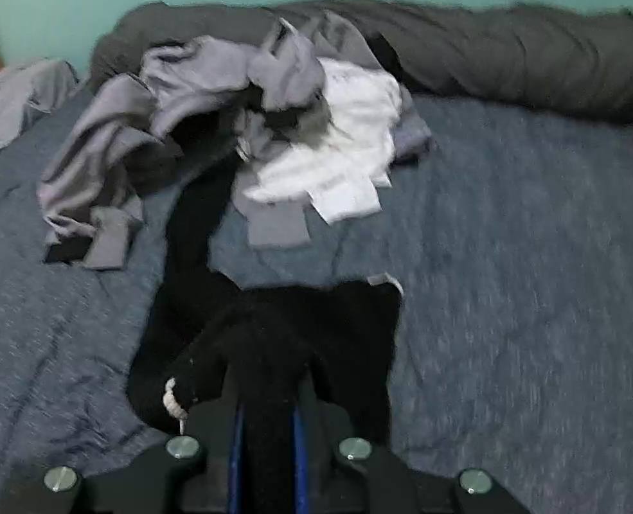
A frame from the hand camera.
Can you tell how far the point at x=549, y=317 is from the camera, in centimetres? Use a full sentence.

The range from the camera to the point at x=549, y=317 is 40.2 cm.

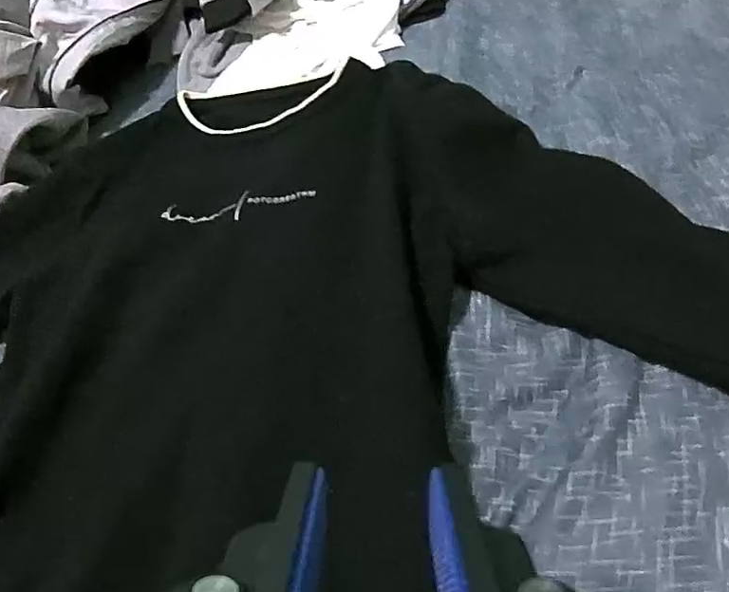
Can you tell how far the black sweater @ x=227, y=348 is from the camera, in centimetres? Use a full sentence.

The range from the camera to the black sweater @ x=227, y=348 is 34.9 cm.

